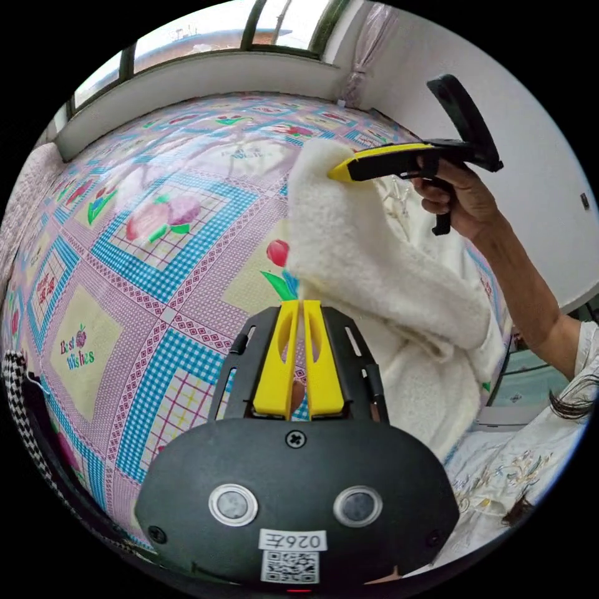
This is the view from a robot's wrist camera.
Q1. camera to the point at (407,413) distance pls
(Unit: cm) Write numbers in words.
A1. Twenty centimetres

Q2. Tell me how far into the scene the point at (261,293) sits, measured from the camera. (Unit: cm) Write numbers in words.
A2. Twenty-four centimetres

Q3. For the log: distance between the point at (425,358) and the point at (219,331)? (Unit: cm) Write numbers in words.
A3. Thirty-two centimetres

Q4. How far away from the viewer does the point at (157,380) sit? (Unit: cm) Write numbers in words.
A4. Seventeen centimetres

Q5. Could you check which is nearer to the camera, the point at (163,249) or the point at (257,459)?
A5. The point at (257,459)

Q6. For this image, determine the depth of the point at (425,358). (Unit: cm) Write numbers in words.
A6. Twenty-four centimetres

Q7. What's the 3D distance the point at (163,249) to the point at (257,459)? (Unit: cm) Write numbers in words.
A7. Thirty-one centimetres

